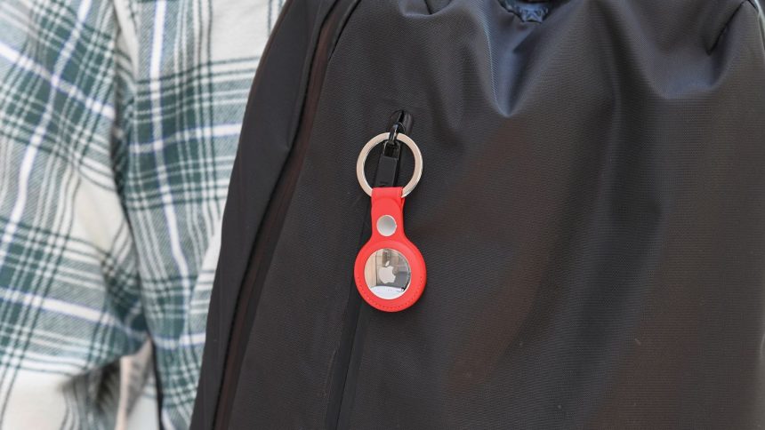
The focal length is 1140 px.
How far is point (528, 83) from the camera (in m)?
0.641
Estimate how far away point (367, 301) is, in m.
0.658
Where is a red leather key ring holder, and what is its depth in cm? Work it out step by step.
Pixel: (389, 242)
Edge pixels: (385, 133), (390, 311)
Size in pixels = sqrt((390 - 385)**2 + (311 - 133)**2) = 178 px
Real size ~ 10.2 cm
Depth = focal length * real size / size in pixels = 1140 * 10.2 / 178 = 65.3 cm
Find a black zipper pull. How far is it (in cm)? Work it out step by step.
Pixel: (392, 150)
Edge pixels: (382, 186), (403, 110)
Size in pixels = sqrt((403 - 382)**2 + (186 - 110)**2) = 79 px
Real size ~ 4.5 cm
Depth = focal length * real size / size in pixels = 1140 * 4.5 / 79 = 64.9 cm
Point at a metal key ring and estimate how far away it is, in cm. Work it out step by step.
Pixel: (379, 141)
Edge pixels: (356, 163), (422, 162)
Size in pixels = sqrt((422 - 356)**2 + (163 - 162)**2) = 66 px
Real size ~ 3.8 cm
Depth = focal length * real size / size in pixels = 1140 * 3.8 / 66 = 65.6 cm
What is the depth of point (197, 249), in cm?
82.1
